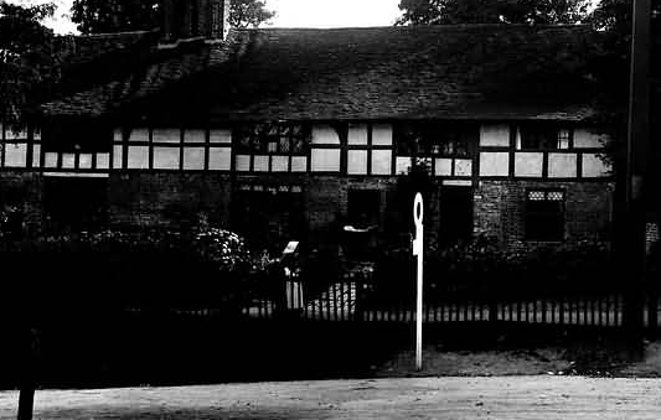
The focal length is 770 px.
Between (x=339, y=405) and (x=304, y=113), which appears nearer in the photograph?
(x=339, y=405)

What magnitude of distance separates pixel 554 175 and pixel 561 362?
11.9 meters

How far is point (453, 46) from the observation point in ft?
84.7

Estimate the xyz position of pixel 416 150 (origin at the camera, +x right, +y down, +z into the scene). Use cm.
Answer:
(256, -178, 2288)

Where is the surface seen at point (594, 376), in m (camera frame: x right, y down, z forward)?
(3.46, 2.18, 9.96)

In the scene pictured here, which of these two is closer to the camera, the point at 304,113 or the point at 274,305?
the point at 274,305

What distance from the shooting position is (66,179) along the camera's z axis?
2539 centimetres

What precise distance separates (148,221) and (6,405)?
1515cm

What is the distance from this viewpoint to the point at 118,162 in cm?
2507

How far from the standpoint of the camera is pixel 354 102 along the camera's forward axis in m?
23.5

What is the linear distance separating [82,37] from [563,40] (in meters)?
17.7

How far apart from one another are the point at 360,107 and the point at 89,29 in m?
22.5

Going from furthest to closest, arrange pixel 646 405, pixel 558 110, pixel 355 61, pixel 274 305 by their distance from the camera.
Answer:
pixel 355 61 > pixel 558 110 > pixel 274 305 > pixel 646 405

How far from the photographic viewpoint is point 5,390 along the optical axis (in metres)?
12.6

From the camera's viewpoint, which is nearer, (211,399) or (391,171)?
(211,399)

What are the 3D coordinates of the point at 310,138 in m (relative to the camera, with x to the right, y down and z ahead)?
(-0.60, -2.21, 23.66)

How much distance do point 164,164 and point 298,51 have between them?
6283mm

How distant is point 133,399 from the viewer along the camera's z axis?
1010 cm

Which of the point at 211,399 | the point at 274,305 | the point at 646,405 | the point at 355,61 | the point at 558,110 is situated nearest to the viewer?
the point at 646,405

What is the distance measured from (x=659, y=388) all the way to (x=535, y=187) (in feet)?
45.8

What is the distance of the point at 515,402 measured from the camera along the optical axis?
8.30 meters

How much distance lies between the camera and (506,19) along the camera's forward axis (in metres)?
33.7

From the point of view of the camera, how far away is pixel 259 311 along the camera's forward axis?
13.8 meters
